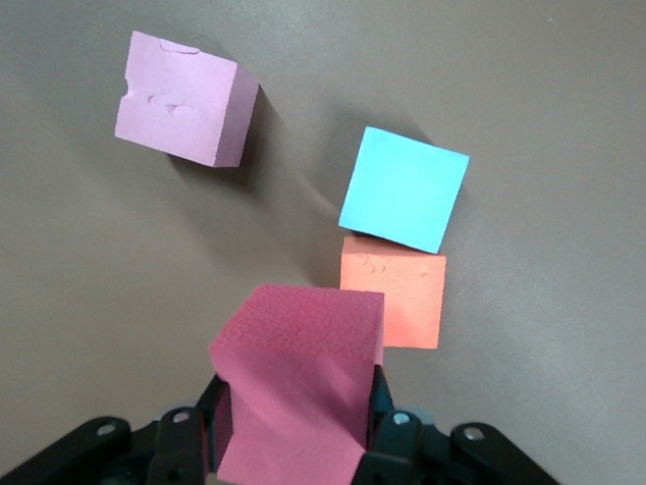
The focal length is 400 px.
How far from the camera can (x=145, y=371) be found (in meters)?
0.327

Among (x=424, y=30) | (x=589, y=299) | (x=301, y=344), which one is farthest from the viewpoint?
(x=589, y=299)

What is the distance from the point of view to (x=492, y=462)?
0.310 ft

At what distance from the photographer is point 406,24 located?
264mm

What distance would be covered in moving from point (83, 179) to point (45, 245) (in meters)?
0.064

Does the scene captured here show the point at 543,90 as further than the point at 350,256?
Yes

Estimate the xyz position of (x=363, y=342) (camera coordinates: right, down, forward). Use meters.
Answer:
(0.014, 0.034, 0.133)

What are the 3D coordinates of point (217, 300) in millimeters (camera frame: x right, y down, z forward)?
(-83, 45, 311)

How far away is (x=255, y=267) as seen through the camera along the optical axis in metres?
0.303

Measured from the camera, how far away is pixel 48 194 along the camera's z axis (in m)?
0.304

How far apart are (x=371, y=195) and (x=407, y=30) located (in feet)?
0.406

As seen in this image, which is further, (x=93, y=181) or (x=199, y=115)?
(x=93, y=181)

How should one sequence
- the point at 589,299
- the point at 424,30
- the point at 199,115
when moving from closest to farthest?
1. the point at 199,115
2. the point at 424,30
3. the point at 589,299

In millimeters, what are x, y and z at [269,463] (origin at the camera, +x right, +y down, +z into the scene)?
(-19, 79, 140)

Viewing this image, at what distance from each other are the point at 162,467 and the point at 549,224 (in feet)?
0.936

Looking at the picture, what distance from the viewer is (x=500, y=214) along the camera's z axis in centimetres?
28.2

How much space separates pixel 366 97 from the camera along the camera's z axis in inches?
10.80

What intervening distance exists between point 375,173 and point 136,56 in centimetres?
15.0

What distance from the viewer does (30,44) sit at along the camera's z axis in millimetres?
284

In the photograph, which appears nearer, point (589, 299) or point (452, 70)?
point (452, 70)

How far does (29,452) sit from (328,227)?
0.339m

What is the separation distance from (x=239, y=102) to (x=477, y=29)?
164 millimetres

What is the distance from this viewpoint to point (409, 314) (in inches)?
9.46
